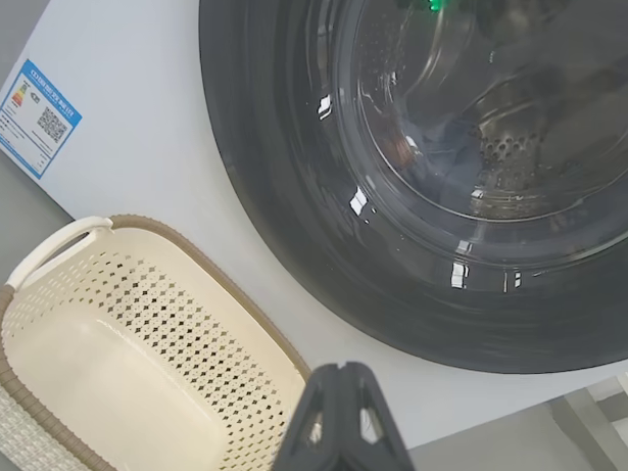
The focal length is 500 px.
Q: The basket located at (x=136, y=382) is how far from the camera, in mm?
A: 526 millimetres.
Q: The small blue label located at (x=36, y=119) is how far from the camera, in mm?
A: 450 millimetres.
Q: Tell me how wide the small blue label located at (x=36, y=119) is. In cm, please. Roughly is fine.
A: 7 centimetres.
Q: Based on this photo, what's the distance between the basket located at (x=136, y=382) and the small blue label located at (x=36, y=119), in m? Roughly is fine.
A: 0.28 metres.
